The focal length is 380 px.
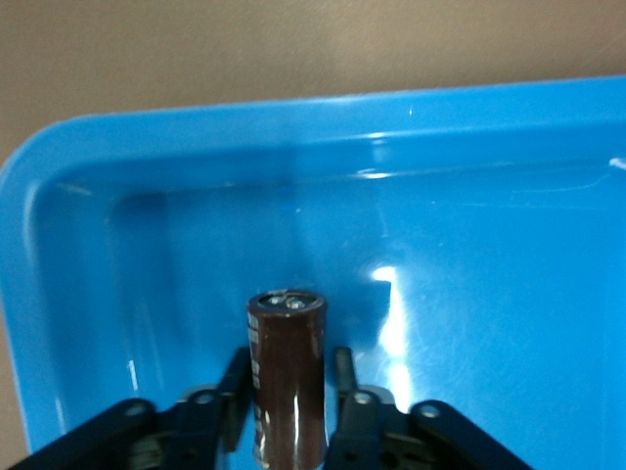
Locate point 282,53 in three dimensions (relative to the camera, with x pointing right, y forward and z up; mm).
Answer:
(-13, 142, 70)

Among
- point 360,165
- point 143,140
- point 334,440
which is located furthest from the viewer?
point 360,165

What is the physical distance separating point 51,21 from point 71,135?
61mm

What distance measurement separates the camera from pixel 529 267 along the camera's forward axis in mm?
155

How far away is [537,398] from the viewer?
0.163m

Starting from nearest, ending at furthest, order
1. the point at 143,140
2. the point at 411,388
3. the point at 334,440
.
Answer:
the point at 334,440 < the point at 143,140 < the point at 411,388

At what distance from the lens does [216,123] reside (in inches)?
4.40

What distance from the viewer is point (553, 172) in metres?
0.150

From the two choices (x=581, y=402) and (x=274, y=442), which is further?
(x=581, y=402)

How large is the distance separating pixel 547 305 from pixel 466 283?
0.037m

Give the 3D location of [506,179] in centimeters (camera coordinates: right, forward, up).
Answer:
(7.6, 15.0, 2.4)

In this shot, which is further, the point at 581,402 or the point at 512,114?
the point at 581,402

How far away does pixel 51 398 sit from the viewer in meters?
0.124

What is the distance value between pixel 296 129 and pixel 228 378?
88mm

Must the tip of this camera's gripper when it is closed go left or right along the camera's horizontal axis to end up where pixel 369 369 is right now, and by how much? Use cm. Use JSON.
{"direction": "right", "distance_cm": 3.3}

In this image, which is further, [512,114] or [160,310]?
[160,310]

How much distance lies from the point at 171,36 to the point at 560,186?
16.2 centimetres

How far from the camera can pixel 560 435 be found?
0.545 feet

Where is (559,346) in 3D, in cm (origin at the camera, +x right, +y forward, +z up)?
(10.4, 16.0, -4.6)

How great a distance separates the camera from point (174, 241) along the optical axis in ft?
0.481

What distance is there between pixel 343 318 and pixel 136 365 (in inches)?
3.36

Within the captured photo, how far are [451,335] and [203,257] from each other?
106 mm

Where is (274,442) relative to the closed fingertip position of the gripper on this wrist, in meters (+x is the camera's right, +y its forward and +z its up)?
(-0.003, -0.043, -0.003)

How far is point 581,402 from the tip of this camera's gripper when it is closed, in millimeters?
127

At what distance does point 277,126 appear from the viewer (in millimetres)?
112

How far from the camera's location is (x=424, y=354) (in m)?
0.159
